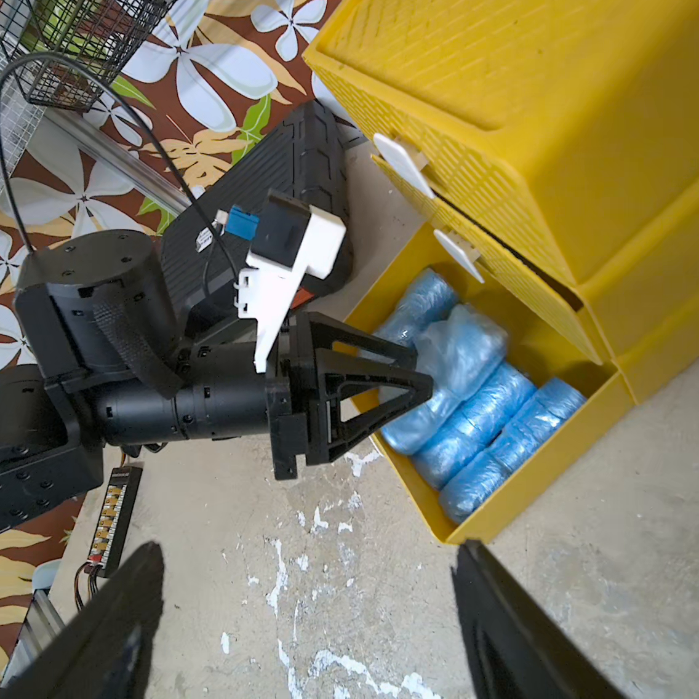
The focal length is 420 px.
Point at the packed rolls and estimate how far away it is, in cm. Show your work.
Pixel: (485, 408)
Endpoints: (423, 477), (523, 374)
Size in the image = sqrt((523 - 423)^2 + (477 - 374)^2) = 144 px
True size: about 9.3 cm
Distance = focal length * true size / size in the image = 420 * 9.3 / 144 = 27.1 cm
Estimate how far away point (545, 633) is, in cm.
6.7
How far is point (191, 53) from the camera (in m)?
0.57
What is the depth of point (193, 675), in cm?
41.5
